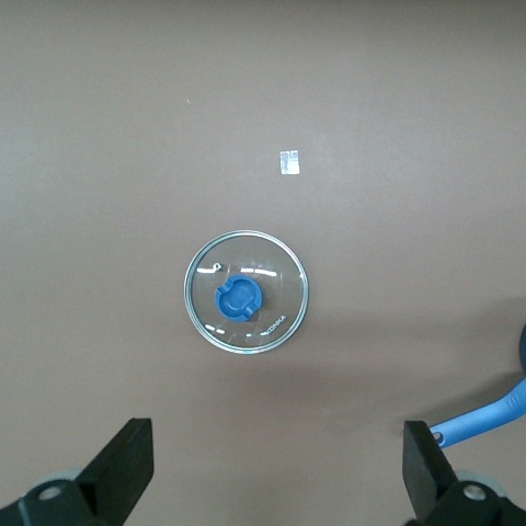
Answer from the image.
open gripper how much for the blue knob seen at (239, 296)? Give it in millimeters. 61 millimeters
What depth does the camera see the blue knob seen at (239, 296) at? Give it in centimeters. 54.5 centimeters
